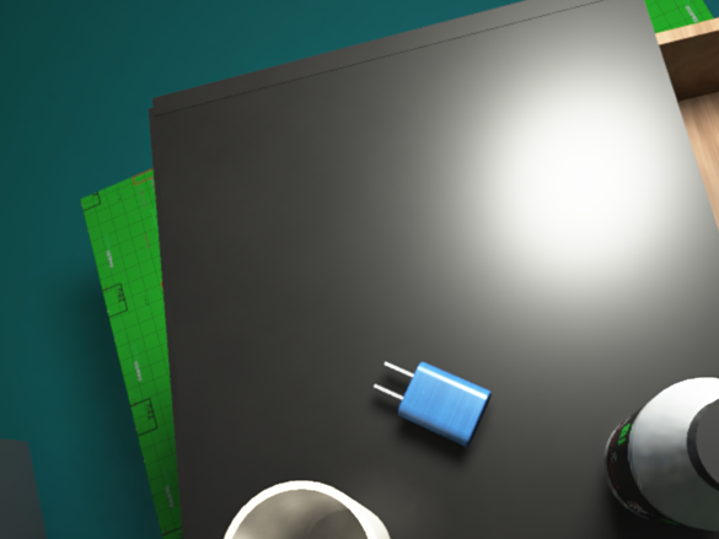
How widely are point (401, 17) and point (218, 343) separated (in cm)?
172.9

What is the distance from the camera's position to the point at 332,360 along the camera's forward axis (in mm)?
384

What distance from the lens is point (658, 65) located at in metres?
0.393

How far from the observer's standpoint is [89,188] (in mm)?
2016

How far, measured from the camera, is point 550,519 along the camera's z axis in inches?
13.14

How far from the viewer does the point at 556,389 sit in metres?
0.352

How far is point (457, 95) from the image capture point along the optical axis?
1.364 ft

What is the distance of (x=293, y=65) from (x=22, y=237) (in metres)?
1.800

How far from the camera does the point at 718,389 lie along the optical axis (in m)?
0.227

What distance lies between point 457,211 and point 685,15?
2.769 ft

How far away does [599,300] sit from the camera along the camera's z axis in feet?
1.184

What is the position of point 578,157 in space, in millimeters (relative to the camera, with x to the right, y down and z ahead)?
(121, -62, 387)

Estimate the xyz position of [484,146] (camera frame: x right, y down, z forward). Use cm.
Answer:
(7.1, -6.9, 40.2)

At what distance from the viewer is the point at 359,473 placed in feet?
1.187

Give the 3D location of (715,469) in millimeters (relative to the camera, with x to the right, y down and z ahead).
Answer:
(101, 56, 192)

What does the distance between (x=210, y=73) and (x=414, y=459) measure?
73.19 inches
